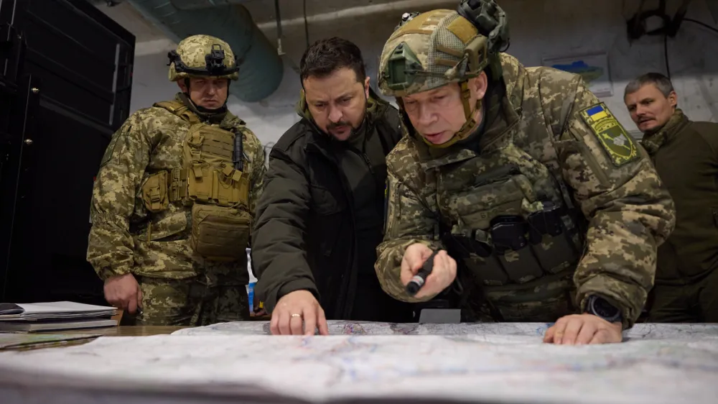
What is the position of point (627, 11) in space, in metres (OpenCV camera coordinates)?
(1.69, -1.20, 3.08)

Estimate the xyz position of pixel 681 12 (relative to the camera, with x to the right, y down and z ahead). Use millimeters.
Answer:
(1923, -1127, 2910)

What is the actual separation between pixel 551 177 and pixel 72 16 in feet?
6.40

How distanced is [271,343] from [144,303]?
3.64ft

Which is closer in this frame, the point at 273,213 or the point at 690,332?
the point at 690,332

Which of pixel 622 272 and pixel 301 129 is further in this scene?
pixel 301 129

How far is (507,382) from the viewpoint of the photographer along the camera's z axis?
1.42 feet

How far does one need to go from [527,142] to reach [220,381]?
849 mm

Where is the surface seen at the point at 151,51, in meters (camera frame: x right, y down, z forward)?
(-1.69, -1.23, 3.99)

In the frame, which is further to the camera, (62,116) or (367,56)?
(367,56)

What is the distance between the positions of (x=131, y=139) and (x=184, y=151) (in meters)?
0.19

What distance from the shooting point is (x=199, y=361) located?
569 millimetres

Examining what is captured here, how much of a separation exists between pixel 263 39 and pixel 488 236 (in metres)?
2.70

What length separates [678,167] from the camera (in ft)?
7.36

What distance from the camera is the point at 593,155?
959 mm

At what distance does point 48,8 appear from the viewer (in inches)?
72.6

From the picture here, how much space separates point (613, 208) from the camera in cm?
92

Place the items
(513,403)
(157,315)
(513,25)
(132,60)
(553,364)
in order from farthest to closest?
1. (513,25)
2. (132,60)
3. (157,315)
4. (553,364)
5. (513,403)

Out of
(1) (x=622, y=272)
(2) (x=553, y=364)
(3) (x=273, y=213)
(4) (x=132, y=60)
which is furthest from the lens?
(4) (x=132, y=60)

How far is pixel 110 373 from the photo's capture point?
1.62 ft

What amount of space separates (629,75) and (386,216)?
2.56 m

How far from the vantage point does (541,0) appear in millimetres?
3236

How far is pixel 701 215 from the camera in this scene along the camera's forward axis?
7.11 feet
